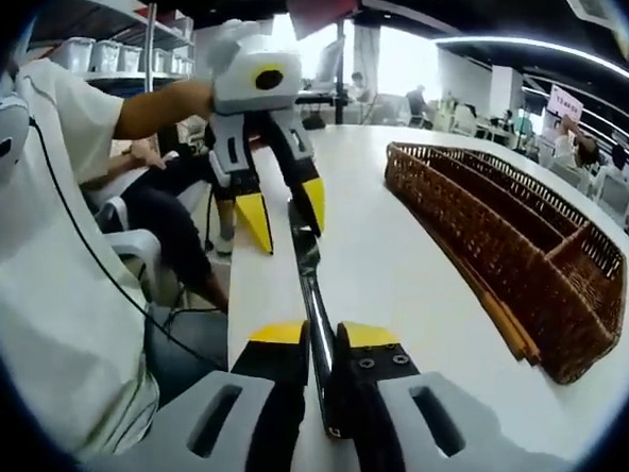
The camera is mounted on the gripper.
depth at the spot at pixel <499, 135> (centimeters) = 243.6
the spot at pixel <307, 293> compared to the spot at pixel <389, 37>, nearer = spot at pixel <307, 293>
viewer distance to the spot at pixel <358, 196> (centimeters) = 25.9
